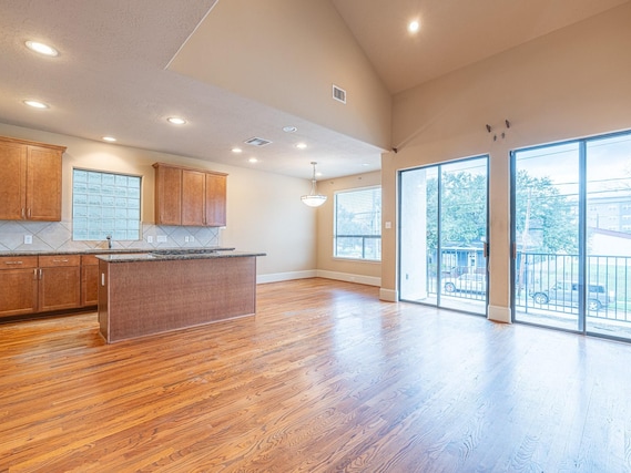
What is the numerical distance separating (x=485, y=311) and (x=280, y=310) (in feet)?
10.1

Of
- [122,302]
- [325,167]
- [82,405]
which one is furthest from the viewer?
[325,167]

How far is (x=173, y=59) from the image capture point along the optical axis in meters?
2.96

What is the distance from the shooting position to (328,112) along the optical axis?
453 centimetres

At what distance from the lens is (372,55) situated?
5.21 meters

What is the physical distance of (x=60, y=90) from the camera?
3.45m

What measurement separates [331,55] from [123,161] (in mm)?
3959

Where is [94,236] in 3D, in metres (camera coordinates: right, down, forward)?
(-3.67, 0.00, 5.26)

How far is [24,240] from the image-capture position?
4.60 metres

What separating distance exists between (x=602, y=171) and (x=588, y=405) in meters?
2.95

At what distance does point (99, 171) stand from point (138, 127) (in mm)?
1368

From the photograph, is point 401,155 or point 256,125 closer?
point 256,125

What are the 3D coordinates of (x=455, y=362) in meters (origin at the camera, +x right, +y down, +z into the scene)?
(1.32, 1.19, 2.95)

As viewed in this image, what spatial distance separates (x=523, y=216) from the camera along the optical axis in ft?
14.2

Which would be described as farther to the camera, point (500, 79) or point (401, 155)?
point (401, 155)

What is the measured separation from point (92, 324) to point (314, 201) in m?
4.05

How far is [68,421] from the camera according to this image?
1.98 m

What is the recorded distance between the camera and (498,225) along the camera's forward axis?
4454 millimetres

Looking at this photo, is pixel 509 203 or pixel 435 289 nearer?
pixel 509 203

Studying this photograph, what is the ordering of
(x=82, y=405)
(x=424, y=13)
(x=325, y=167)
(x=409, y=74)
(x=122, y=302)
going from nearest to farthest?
(x=82, y=405)
(x=122, y=302)
(x=424, y=13)
(x=409, y=74)
(x=325, y=167)

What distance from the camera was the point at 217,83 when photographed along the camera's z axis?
3.35m

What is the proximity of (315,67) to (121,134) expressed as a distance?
3.16 m

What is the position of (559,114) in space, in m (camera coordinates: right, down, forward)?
(3.07, -1.53, 3.94)
